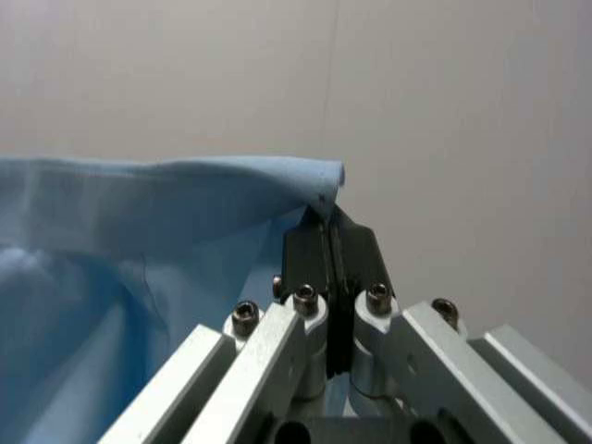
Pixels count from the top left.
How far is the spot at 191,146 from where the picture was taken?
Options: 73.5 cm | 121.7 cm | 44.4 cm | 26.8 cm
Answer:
73.5 cm
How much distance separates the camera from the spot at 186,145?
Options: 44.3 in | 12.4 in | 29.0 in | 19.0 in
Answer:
29.0 in
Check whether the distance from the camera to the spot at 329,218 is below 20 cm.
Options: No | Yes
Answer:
Yes
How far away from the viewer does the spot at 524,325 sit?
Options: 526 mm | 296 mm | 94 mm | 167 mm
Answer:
526 mm
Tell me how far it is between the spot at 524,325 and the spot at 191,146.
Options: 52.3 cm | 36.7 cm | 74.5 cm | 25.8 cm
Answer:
74.5 cm
